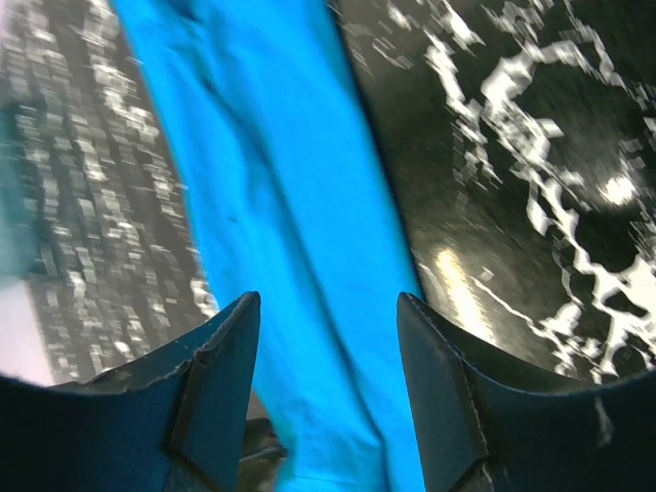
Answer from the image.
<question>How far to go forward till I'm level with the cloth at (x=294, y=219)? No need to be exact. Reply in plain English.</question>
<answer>The forward distance from the fingertips along the gripper's axis to the cloth at (x=294, y=219) is 5 inches.</answer>
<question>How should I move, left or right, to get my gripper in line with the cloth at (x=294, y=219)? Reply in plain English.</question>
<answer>Relative to the end effector, the cloth at (x=294, y=219) falls on the left.</answer>
